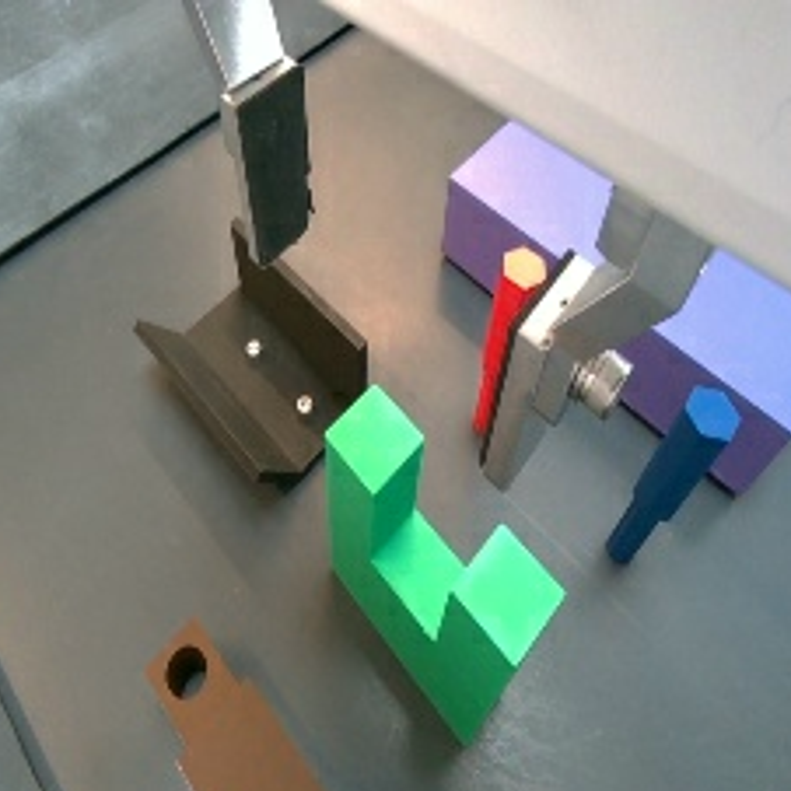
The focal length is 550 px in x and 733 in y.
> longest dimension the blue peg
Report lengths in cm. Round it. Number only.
10
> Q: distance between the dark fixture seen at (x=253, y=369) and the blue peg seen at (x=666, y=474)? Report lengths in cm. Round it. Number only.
24
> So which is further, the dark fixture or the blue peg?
dark fixture
